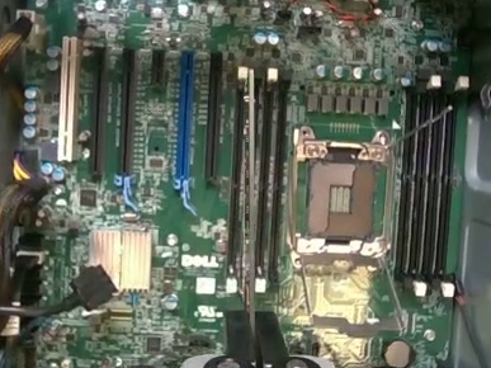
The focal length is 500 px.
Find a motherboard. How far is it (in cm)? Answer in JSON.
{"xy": [166, 95], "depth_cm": 36.2}
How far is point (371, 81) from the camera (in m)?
0.365
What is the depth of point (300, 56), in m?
0.363
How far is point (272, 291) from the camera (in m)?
0.368
